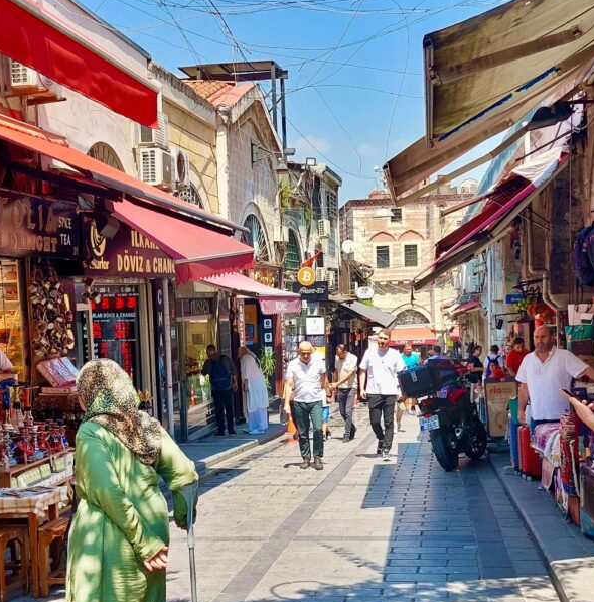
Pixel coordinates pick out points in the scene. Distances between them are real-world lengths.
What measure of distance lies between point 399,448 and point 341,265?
20.8 m

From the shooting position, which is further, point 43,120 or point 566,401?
point 43,120

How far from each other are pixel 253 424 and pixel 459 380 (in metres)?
6.16

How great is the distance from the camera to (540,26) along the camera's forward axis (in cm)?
521

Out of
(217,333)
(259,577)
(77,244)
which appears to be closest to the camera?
(259,577)

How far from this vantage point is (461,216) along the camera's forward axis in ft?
158

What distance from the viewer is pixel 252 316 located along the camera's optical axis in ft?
73.9

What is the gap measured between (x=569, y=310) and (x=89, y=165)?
600 cm

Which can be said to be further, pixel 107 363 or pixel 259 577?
pixel 259 577

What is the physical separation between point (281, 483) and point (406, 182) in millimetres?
4868

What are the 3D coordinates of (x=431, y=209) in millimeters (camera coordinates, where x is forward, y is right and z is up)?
(51781, 7745, 5305)

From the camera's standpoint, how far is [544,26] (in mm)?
5225

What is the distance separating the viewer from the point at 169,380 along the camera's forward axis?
15.1m

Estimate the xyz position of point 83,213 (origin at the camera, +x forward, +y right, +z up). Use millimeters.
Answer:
(9990, -2398, 984)

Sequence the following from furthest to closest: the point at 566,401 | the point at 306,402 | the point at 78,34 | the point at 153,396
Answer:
the point at 153,396, the point at 306,402, the point at 566,401, the point at 78,34

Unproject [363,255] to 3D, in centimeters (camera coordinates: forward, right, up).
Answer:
(5268, 391, 268)

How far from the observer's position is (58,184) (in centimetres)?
836

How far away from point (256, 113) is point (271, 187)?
9.42 feet

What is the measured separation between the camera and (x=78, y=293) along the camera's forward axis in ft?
36.2

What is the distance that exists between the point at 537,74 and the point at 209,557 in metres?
4.46

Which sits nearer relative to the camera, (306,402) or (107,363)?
(107,363)

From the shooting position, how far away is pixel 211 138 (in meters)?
18.7

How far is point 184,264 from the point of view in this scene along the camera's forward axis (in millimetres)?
9784
